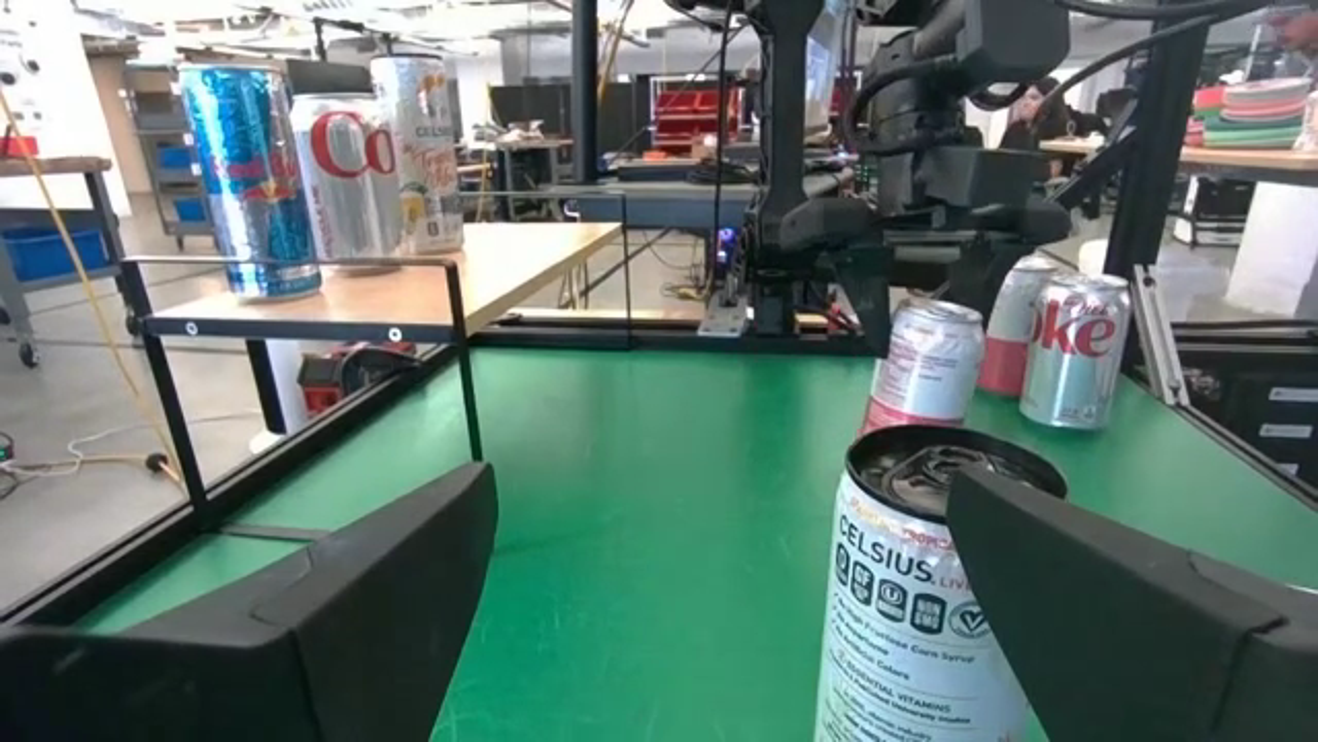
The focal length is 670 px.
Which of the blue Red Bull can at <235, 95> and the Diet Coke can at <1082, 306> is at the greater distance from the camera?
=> I think the Diet Coke can.
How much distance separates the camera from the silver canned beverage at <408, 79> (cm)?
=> Depth: 48.2 centimeters.
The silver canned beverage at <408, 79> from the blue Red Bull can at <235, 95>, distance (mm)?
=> Close to 145 millimeters.
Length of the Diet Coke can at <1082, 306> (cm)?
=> Maybe 12.0 centimeters.
